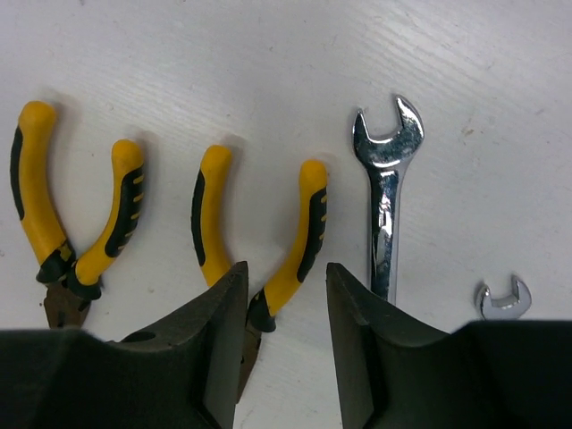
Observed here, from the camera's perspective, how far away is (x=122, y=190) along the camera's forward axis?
155mm

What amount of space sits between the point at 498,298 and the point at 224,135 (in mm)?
157

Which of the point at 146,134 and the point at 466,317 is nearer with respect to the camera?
the point at 146,134

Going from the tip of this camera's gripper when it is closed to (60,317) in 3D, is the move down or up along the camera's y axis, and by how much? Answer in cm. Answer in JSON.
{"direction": "down", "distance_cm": 3.4}

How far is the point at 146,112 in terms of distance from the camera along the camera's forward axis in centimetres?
15.3

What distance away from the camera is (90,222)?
17.9 cm

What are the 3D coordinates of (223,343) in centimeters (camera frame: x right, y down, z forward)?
(-1.8, 3.4, 9.4)

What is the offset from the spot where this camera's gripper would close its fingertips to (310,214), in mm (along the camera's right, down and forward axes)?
(11, -25, 7)

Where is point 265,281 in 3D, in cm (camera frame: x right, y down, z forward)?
(-1.3, 3.4, 18.5)

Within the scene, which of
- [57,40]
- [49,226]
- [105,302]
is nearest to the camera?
[57,40]

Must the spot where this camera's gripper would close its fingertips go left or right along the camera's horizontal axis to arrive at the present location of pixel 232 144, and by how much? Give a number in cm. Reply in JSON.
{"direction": "left", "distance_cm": 2.3}

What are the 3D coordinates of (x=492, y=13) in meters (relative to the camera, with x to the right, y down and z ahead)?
(0.074, -0.074, 0.127)

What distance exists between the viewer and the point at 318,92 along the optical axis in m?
0.144

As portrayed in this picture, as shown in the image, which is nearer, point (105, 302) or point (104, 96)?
point (104, 96)

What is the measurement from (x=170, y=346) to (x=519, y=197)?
15.7cm

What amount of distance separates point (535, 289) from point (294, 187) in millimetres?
131

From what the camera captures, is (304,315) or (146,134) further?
(304,315)

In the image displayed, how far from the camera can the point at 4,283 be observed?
20.2cm

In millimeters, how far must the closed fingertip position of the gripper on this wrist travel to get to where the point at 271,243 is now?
30

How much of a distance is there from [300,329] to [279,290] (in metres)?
0.037

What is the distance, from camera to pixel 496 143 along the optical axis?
0.479 ft

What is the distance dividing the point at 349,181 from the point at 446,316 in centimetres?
9.3

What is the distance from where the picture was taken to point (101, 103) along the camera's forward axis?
0.153 metres

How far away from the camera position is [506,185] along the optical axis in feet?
0.502

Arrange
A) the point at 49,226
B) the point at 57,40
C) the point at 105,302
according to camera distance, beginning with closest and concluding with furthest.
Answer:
the point at 57,40 → the point at 49,226 → the point at 105,302

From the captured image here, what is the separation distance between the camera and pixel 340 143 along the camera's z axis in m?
0.151

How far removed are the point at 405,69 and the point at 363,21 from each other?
0.079 ft
